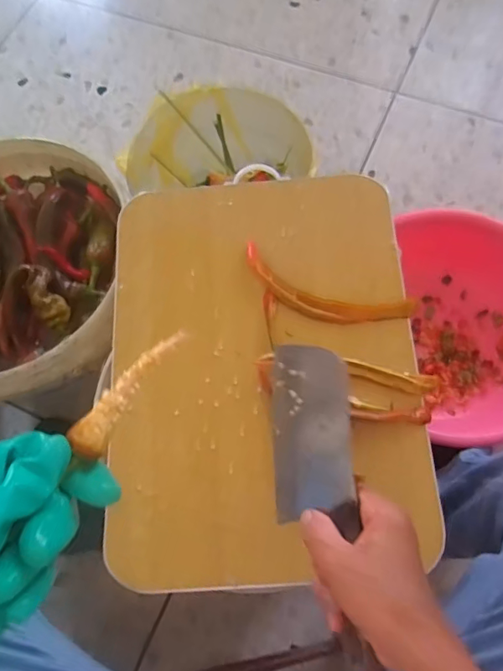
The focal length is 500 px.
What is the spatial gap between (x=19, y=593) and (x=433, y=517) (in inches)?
12.71

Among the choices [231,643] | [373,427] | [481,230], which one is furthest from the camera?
[481,230]

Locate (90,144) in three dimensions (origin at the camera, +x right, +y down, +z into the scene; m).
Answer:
(-0.328, -0.387, 1.015)

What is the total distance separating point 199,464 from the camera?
0.457 meters

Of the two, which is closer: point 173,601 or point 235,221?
point 235,221

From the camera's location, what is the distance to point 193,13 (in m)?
1.155

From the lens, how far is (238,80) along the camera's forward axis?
41.27 inches

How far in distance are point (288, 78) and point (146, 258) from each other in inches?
28.66

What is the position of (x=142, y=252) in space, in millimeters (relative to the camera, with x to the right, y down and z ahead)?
(-116, -88, 531)

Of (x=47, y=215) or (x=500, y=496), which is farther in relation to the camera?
(x=47, y=215)

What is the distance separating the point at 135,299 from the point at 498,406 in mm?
612

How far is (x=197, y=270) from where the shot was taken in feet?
1.692

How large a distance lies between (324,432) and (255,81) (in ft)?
2.944

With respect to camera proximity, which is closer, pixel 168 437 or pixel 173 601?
pixel 168 437

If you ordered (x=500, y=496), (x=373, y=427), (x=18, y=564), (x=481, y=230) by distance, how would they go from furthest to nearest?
(x=481, y=230) > (x=500, y=496) > (x=373, y=427) > (x=18, y=564)

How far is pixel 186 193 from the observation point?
55.2 centimetres

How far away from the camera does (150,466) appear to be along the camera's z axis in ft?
1.500

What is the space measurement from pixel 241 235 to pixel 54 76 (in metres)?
0.839

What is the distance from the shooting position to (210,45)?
1100 millimetres

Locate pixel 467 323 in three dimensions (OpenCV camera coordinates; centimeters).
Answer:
(37.4, -2.1, 86.8)

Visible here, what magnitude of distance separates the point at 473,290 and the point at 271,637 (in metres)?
0.646

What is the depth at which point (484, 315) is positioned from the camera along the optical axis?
868 millimetres

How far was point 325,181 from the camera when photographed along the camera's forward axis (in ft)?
1.790
